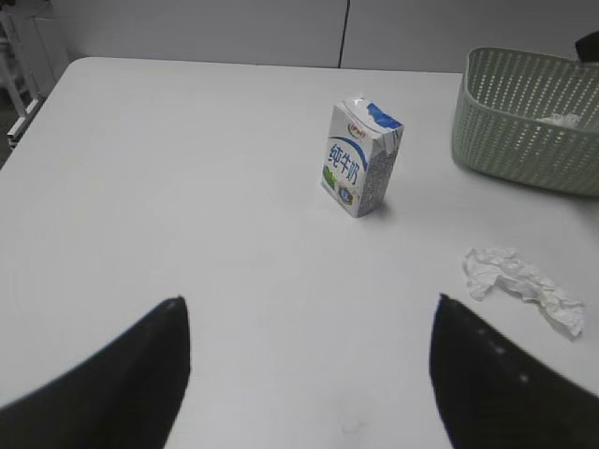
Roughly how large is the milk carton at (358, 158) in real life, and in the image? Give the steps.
Actual size ~ 10.8 cm
Edge pixels: (346, 208), (372, 103)
Size in the image = sqrt((372 - 346)**2 + (208 - 103)**2) = 108 px
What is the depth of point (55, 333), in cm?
36.4
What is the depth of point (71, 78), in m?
0.62
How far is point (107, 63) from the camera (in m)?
0.66
